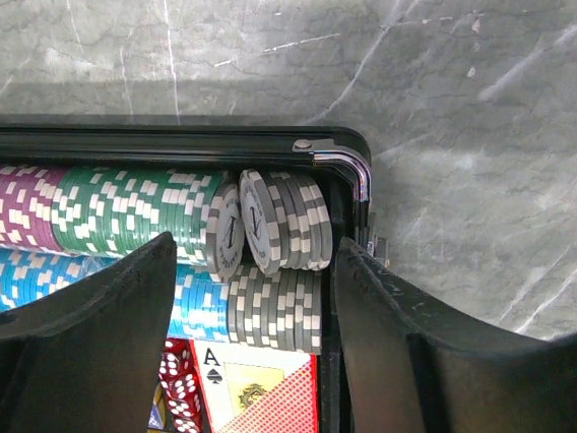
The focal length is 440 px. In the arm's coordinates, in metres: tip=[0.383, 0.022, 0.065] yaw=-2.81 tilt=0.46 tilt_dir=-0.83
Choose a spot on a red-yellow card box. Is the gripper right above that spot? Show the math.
Red-yellow card box: at (271, 396)
Going straight down, the gripper lands at: (261, 230)
Offset right in the picture ≈ -0.001 m
Offset up in the picture ≈ -0.119 m
Picture right, in the arm's axes = (cos(yaw), sin(yaw)) = (cos(-2.81), sin(-2.81)) = (-0.946, -0.326)
Picture up, in the arm's axes = (-sin(yaw), cos(yaw)) = (0.326, -0.946)
Move = offset right × picture right + offset up × picture up = -0.001 × (-0.946, -0.326) + (-0.119) × (0.326, -0.946) = (-0.038, 0.113) m
New position = tip + move = (0.383, 0.022) + (-0.038, 0.113) = (0.345, 0.135) m
Length of the move = √((-0.038)² + 0.113²) = 0.119 m
Lined up (within 0.02 m)? 0.119 ≥ 0.02, so no
